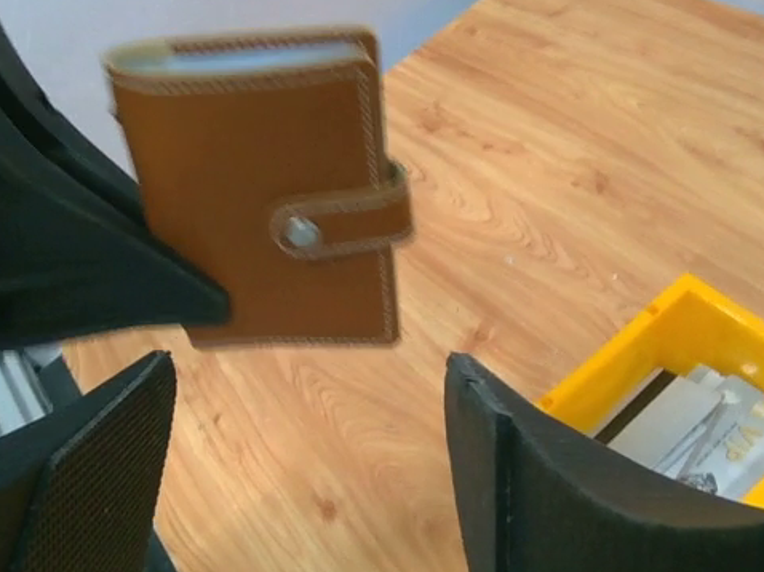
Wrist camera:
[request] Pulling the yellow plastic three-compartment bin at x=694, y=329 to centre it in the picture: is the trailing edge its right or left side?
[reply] Right.
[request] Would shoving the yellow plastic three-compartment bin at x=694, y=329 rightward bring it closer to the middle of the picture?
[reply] No.
